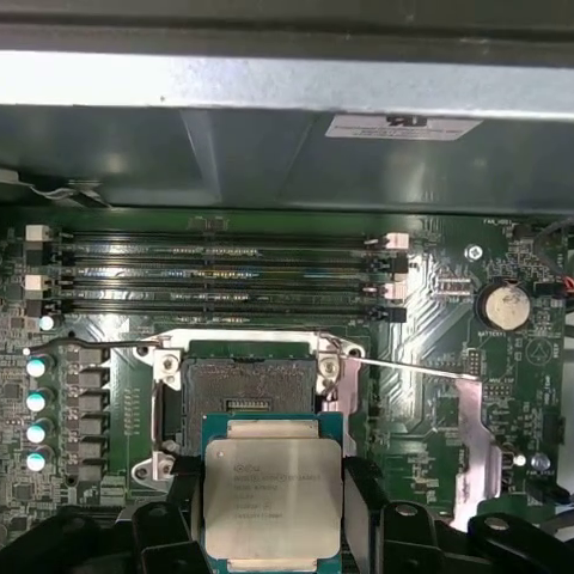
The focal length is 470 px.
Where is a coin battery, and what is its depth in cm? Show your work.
Location: (504, 306)
Opposite edges: (484, 287), (523, 325)
Apparent span = √((523 − 484)² + (325 − 287)²) = 54 px
Physical span ≈ 2.4 cm
Depth = focal length × physical span ÷ apparent span = 470 × 2.4 ÷ 54 = 20.9 cm
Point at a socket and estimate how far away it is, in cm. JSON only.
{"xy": [245, 385], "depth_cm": 21.1}
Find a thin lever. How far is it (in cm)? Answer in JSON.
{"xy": [414, 367], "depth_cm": 21.3}
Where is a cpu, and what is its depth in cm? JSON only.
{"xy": [273, 493], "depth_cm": 14.3}
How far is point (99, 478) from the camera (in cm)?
20.8
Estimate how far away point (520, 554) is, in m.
0.09
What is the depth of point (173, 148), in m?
0.13
